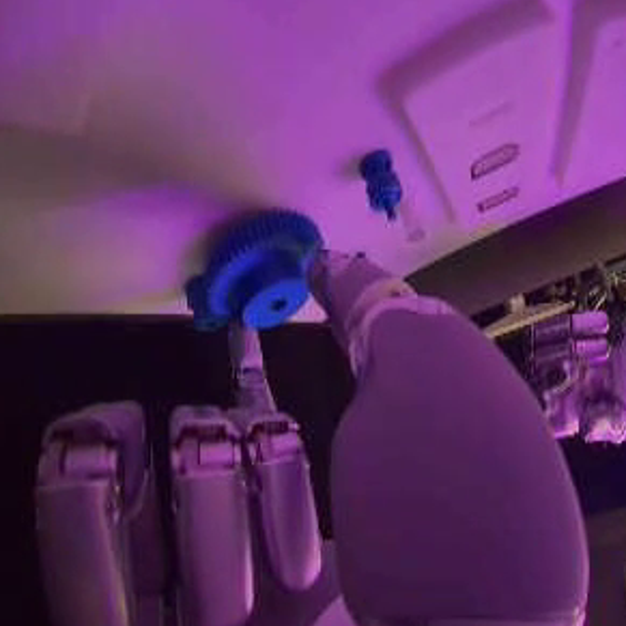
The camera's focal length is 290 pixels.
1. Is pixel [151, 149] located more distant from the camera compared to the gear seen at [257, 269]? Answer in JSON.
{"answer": false}
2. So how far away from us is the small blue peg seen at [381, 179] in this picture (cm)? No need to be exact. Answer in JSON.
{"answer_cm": 11}
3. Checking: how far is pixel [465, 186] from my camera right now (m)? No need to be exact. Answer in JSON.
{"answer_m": 0.12}
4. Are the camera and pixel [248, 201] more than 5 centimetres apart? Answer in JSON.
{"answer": true}
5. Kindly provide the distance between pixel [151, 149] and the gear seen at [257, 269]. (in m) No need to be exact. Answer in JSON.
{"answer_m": 0.06}
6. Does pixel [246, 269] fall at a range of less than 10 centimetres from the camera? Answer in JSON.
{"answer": false}
